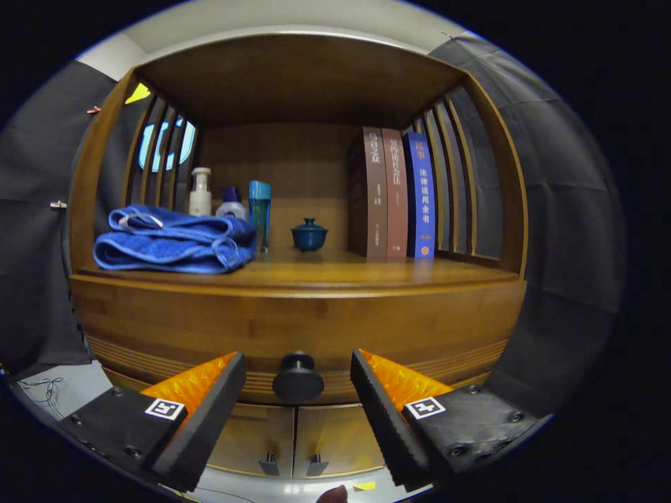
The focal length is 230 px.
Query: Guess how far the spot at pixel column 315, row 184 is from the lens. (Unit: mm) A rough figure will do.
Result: 512 millimetres
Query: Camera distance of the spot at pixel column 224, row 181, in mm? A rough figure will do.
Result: 470 millimetres
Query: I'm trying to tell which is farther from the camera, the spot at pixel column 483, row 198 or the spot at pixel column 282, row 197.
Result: the spot at pixel column 483, row 198
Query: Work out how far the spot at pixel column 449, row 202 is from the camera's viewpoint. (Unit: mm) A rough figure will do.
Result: 406 millimetres
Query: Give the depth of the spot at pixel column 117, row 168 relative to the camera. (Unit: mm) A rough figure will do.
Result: 596 millimetres
